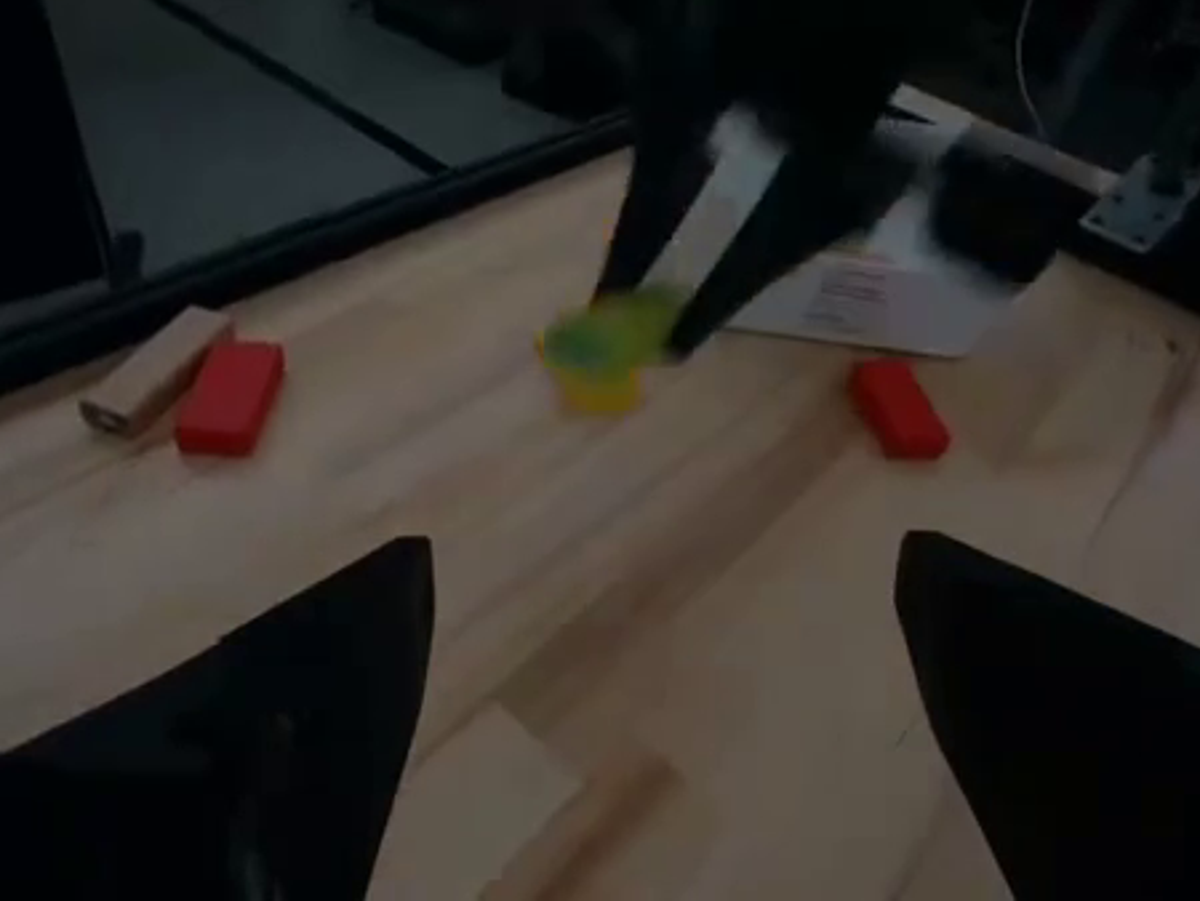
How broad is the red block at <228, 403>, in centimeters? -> Approx. 3.4 centimetres
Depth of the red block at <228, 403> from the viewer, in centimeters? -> Approx. 36.9 centimetres
